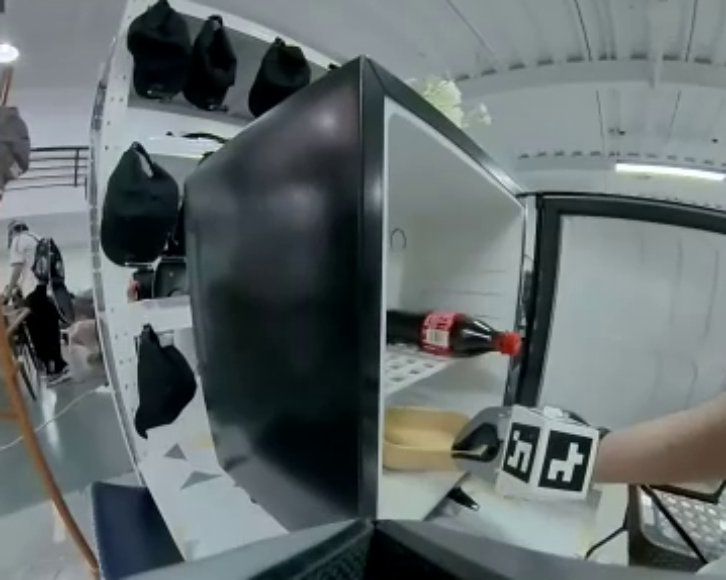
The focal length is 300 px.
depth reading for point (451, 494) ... 0.381 m
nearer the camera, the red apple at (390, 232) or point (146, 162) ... red apple not visible
